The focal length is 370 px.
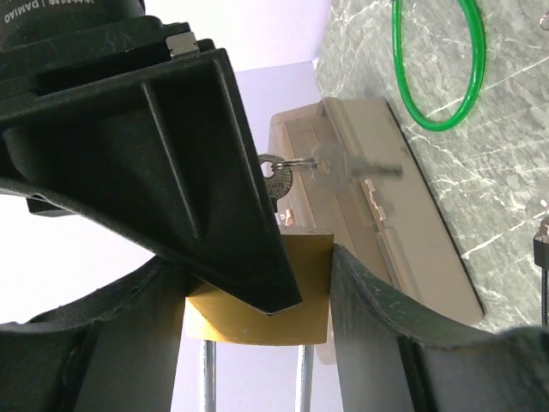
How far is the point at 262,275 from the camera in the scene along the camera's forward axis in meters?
0.116

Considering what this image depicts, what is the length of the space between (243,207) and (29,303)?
0.805 metres

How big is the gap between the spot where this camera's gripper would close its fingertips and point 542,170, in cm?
36.7

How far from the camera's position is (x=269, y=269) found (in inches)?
4.59

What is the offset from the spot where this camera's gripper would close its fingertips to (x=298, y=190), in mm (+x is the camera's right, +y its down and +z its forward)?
(42, -42, 446)

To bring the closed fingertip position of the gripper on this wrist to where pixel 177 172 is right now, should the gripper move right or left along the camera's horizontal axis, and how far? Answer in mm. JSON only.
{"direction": "left", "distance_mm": 24}

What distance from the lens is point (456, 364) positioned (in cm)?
4.7

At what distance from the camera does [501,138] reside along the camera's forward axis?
422 millimetres

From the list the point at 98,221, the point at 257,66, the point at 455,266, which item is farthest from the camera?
the point at 257,66

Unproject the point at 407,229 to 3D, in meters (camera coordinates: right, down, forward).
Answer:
(0.194, 0.034, 0.539)

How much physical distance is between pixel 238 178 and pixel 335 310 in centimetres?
5.7

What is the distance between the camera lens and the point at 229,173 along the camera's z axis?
0.376ft

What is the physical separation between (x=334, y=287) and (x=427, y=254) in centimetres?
44.7

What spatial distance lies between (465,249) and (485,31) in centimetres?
28.6

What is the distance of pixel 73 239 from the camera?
78.8 cm

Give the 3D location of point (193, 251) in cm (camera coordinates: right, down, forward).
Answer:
(-2.5, 1.4, 11.5)

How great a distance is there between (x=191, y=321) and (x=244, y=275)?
4.3 centimetres

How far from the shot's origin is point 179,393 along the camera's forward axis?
0.694 metres

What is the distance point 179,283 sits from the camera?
12.3 cm

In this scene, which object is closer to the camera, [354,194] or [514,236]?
[514,236]

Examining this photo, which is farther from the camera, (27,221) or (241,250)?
(27,221)

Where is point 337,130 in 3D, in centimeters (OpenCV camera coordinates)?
(10.4, -12.4, 60.7)

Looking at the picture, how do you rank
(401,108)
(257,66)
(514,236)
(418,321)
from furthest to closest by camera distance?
(257,66), (401,108), (514,236), (418,321)

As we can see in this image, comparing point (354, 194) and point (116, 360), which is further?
point (354, 194)

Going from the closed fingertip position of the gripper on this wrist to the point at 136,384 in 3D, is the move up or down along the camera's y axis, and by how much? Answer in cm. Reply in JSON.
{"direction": "down", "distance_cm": 2.3}

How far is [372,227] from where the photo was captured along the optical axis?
0.551m

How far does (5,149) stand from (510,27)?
18.00 inches
